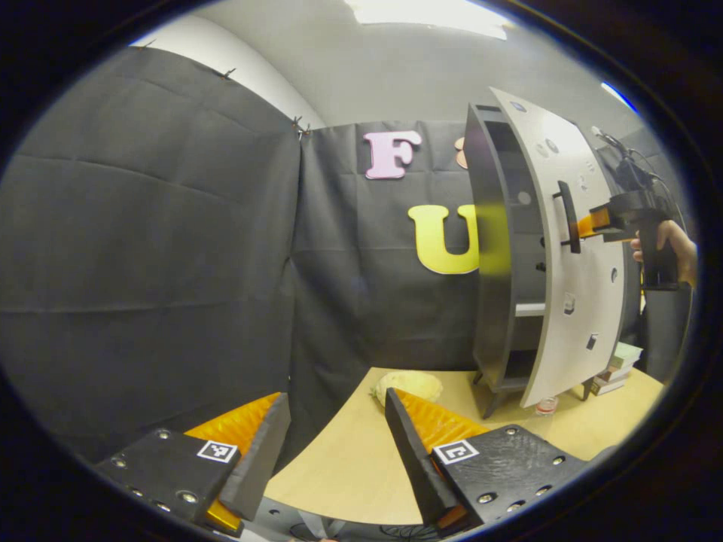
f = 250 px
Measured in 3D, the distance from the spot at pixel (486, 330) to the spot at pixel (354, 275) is 23.4 in.
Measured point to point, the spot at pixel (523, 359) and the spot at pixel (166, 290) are 43.5 in apart.
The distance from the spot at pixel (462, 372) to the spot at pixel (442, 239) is 25.7 in.
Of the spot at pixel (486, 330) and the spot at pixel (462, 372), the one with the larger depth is the spot at pixel (462, 372).
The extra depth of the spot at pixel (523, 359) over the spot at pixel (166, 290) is 4.1 in.
